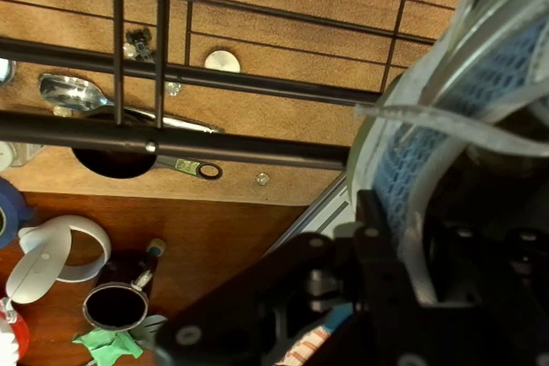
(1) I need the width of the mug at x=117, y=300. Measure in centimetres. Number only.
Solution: 6.6
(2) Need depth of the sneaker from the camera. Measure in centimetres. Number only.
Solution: 10.6
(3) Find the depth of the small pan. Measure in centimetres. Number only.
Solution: 47.9
